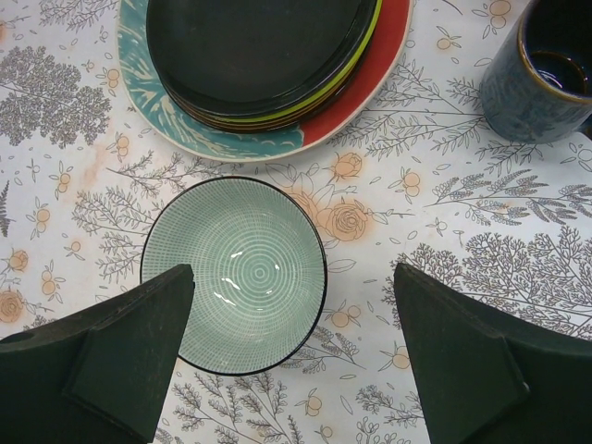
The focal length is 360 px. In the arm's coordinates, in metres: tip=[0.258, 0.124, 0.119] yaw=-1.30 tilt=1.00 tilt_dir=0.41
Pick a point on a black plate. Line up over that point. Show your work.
Black plate: at (237, 57)
Spot straight below the gripper: (317, 271)
Gap right in the picture ≈ -0.049 m
Gap up in the picture ≈ 0.132 m
Picture right, in the arm's axes = (cos(yaw), sin(yaw)) = (cos(-1.30), sin(-1.30)) = (0.267, -0.964)
Picture up, in the arm's axes = (-sin(yaw), cos(yaw)) = (0.964, 0.267)
Move = gap right × picture right + gap up × picture up = -0.049 × (0.267, -0.964) + 0.132 × (0.964, 0.267) = (0.114, 0.082) m
New position = tip + move = (0.258, 0.124) + (0.114, 0.082) = (0.372, 0.206) m
Length of the move = √(0.114² + 0.082²) = 0.140 m
Lined up before moving (within 0.02 m)? 0.140 ≥ 0.02, so no
